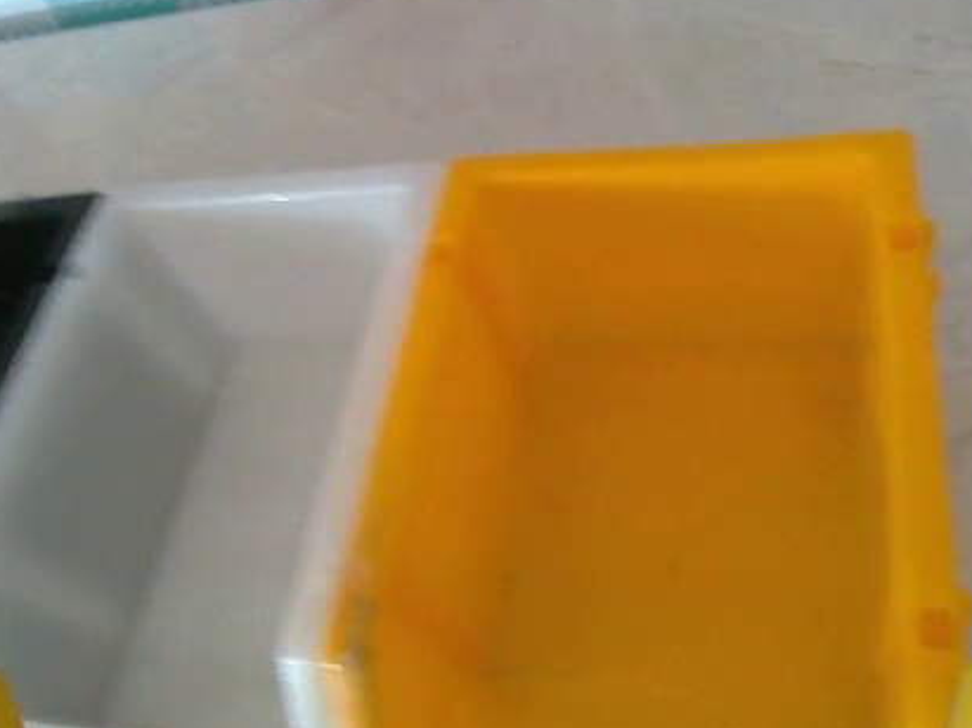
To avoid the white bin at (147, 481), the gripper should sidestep right.
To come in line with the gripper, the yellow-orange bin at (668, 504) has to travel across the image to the left.
